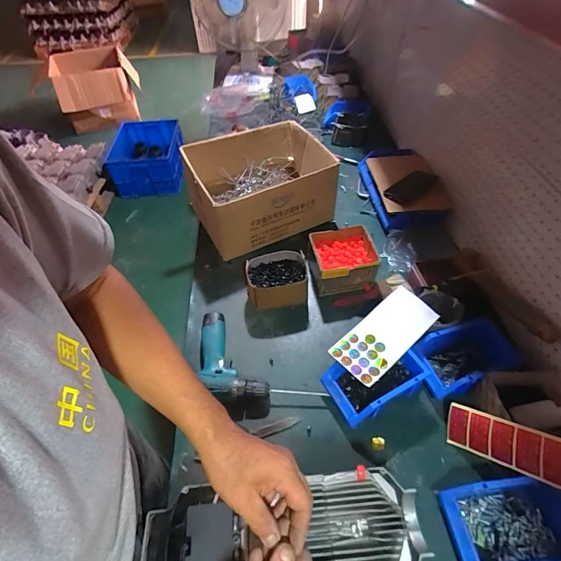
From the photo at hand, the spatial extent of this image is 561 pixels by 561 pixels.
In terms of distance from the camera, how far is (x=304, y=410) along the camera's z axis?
0.684 metres

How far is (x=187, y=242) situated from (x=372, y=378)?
164.3 centimetres

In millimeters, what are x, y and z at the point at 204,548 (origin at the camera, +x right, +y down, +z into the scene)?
(-91, 321, 406)

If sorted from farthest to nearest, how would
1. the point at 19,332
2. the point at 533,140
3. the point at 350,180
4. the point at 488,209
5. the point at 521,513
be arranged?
the point at 350,180 → the point at 488,209 → the point at 533,140 → the point at 521,513 → the point at 19,332

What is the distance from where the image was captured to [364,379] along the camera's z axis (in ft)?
2.102

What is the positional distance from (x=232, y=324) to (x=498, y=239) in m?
0.664

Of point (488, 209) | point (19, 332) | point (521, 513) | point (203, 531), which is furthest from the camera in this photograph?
point (488, 209)

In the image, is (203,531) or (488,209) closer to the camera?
(203,531)

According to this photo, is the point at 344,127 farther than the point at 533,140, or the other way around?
the point at 344,127

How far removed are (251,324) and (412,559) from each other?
52.5 centimetres

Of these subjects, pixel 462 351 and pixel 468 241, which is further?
pixel 468 241

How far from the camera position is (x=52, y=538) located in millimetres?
204

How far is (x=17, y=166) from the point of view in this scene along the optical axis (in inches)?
9.63

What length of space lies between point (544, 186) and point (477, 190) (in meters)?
0.205

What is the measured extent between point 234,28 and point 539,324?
186.4cm

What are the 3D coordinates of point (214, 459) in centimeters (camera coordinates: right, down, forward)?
(-6.9, 18.8, 35.4)

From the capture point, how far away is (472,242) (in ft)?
2.858

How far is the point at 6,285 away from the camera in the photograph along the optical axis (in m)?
0.214

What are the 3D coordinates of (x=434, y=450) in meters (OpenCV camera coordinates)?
(0.287, 0.317, 0.631)

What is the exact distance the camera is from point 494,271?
777mm

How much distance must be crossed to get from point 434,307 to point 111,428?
678mm

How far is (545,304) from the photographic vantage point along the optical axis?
2.195 feet

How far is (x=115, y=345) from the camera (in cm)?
37.8
